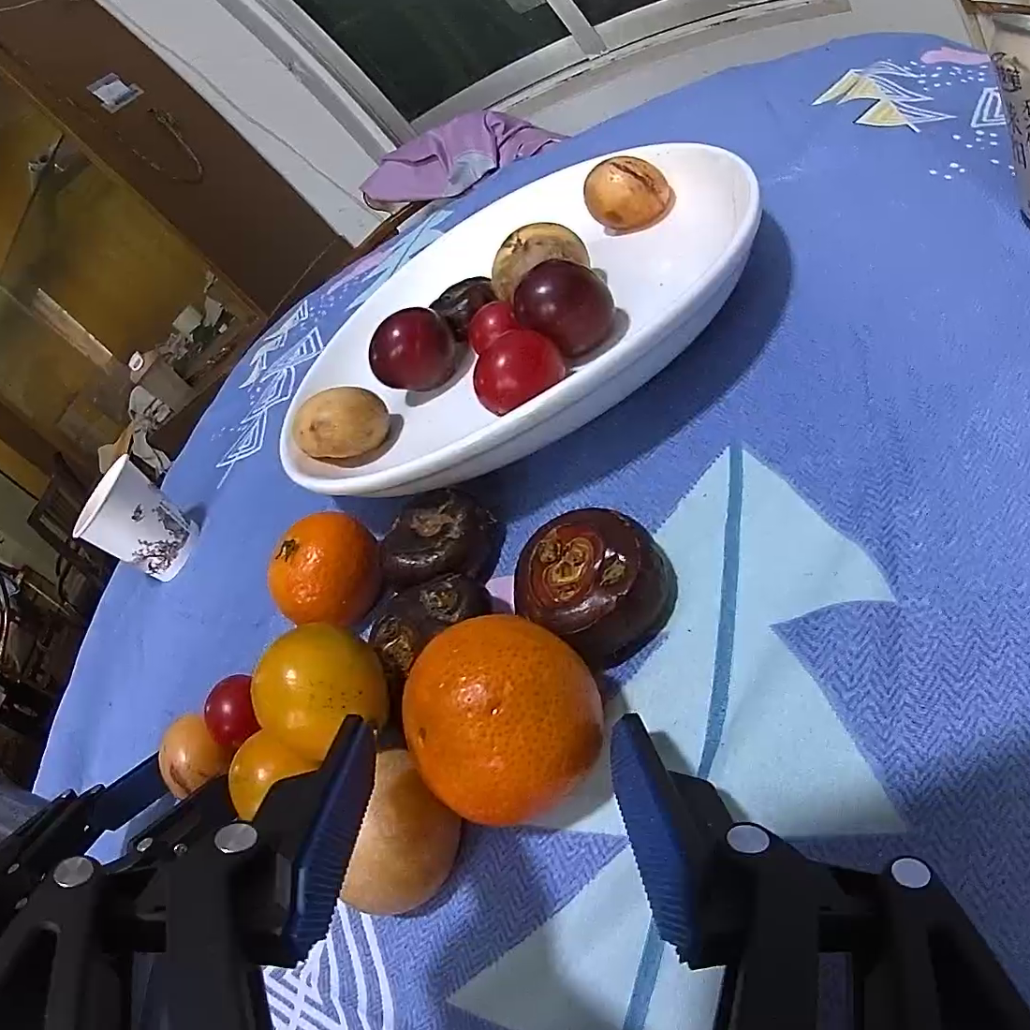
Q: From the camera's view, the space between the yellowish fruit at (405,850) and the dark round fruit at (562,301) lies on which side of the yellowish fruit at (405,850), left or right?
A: Right
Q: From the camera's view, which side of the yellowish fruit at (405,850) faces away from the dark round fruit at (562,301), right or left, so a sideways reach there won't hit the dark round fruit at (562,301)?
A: Left
